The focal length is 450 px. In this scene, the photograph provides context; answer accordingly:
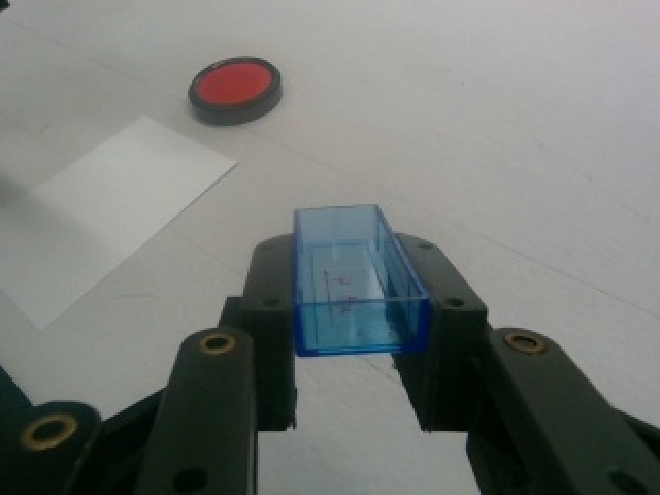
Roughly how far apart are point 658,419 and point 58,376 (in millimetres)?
255

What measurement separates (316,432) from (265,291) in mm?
121

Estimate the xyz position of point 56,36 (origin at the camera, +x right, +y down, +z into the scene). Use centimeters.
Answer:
(-26.9, -20.8, 42.1)

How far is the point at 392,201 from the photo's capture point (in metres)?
0.26

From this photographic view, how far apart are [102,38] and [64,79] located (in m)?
0.07

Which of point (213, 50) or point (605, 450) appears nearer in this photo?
point (605, 450)

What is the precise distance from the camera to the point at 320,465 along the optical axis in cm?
17.5

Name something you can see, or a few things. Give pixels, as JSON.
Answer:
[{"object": "clear blue stamp cap", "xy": [357, 279]}]

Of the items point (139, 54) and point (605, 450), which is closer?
point (605, 450)

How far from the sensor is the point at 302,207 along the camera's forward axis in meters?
0.26

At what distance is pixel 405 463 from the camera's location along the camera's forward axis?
0.17 metres

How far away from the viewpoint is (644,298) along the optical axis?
0.21 metres

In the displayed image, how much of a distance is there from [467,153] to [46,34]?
1.387 ft

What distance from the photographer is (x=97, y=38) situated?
1.348 feet

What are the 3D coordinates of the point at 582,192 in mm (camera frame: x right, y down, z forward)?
(137, -30, 252)

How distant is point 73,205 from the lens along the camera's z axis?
0.27m

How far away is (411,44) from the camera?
0.36m
